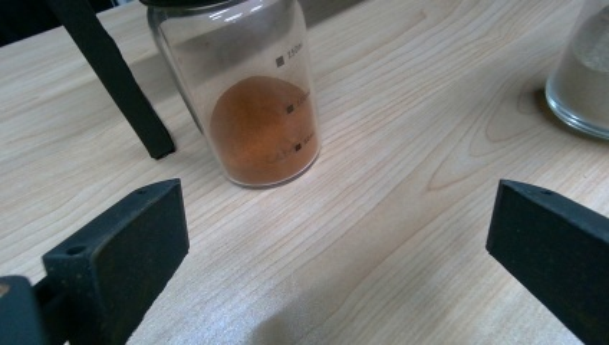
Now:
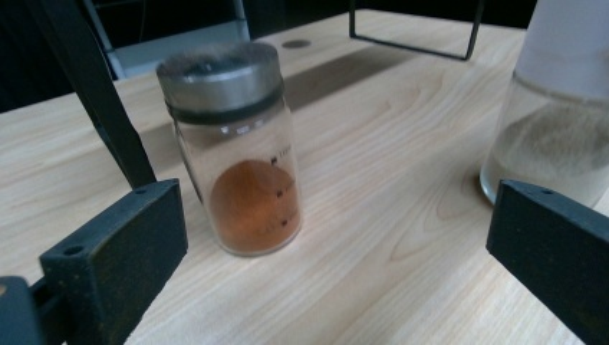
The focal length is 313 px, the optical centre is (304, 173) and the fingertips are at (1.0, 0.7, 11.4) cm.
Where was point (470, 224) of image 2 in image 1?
[529, 147]
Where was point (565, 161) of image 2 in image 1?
out of view
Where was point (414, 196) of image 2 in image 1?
[457, 116]
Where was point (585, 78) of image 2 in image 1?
out of view
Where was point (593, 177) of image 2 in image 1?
out of view
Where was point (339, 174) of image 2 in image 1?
[363, 95]
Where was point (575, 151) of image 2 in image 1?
out of view
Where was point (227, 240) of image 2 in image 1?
[233, 171]
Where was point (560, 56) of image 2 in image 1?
out of view
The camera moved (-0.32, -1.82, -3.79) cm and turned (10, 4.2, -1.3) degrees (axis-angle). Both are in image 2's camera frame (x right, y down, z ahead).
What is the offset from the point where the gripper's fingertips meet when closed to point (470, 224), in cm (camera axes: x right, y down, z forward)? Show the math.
Match in image 1: (529, 147)
Lens distortion: small
Without the rotation = (529, 147) rotated by (-10, -4.2, 1.3) degrees = (496, 206)
Shift in x = 496 - 470 = 26 px
Pixels from centre = 496 - 304 = 192 px
Depth = (focal length · move right - pixels from centre · move ahead) / shift = (313 · (-0.32) - 192 · (-3.79)) / 26 = (-100.16 - (-727.68)) / 26 = 627.52 / 26 = 24.1 cm
Right of the camera = (x - centre x) · depth / focal length = (470 - 304) · 24.1 / 313 = 12.8 cm
Down from the camera = (y - centre y) · depth / focal length = (224 - 173) · 24.1 / 313 = 3.9 cm
From the fingertips = (right, down, depth) - fingertips = (12.8, 3.9, 24.1) - (1.0, 0.7, 11.4) = (11.8, 3.2, 12.7) cm
Between the fingers? no
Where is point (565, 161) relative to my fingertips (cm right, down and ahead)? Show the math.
Match in image 1: out of view, so can't triangulate
Depth ≈ 19.1 cm
Right of the camera ≈ 16.1 cm
Down from the camera ≈ -0.7 cm
From the fingertips = (right, down, depth) - fingertips = (16.1, -0.7, 19.1) - (1.0, 0.7, 11.4) = (15.1, -1.4, 7.7) cm
Between the fingers? no
